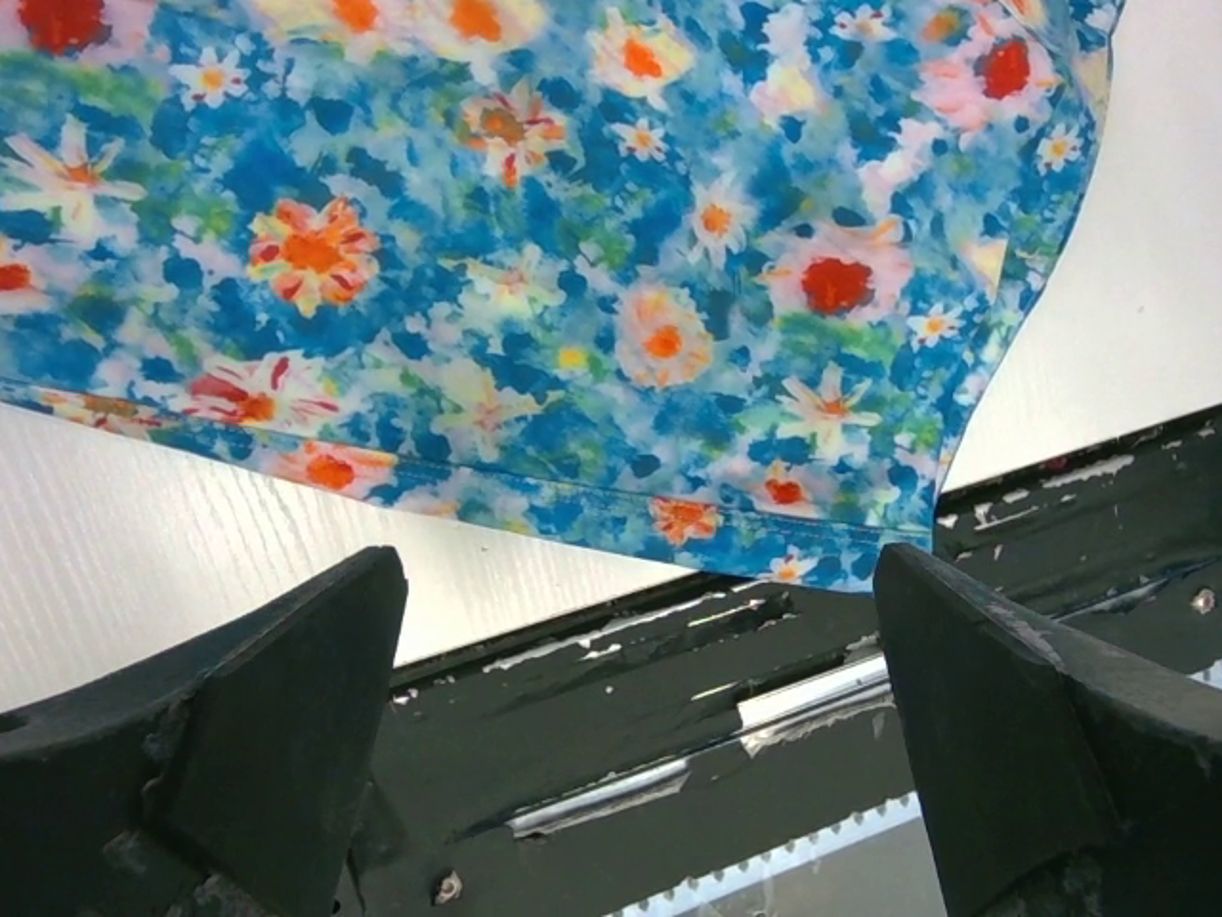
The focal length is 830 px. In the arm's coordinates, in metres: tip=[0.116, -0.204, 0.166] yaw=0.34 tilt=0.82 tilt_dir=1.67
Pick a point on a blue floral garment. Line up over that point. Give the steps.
Blue floral garment: at (571, 272)
Where the gripper would land: (537, 476)
Offset right in the image ≈ 0.012 m
Offset up in the image ≈ 0.071 m
Image right, in the arm's axes = (cos(yaw), sin(yaw)) = (cos(0.34), sin(0.34)) = (0.943, 0.333)
Image up, in the arm's axes = (-sin(yaw), cos(yaw)) = (-0.333, 0.943)
Move = offset right × image right + offset up × image up = 0.012 × (0.943, 0.333) + 0.071 × (-0.333, 0.943) = (-0.012, 0.071) m
New position = tip + move = (0.116, -0.204) + (-0.012, 0.071) = (0.104, -0.133) m
Distance to move = √((-0.012)² + 0.071²) = 0.072 m
Lined up before moving (within 0.02 m)? 0.072 ≥ 0.02, so no
